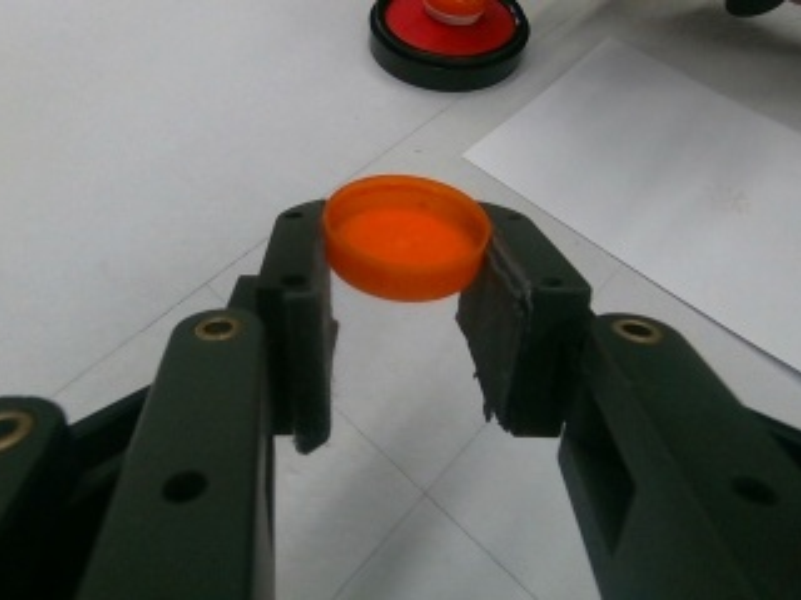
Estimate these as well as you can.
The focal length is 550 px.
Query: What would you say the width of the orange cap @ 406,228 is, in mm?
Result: It measures about 31mm.
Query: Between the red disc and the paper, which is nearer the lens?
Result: That's the paper.
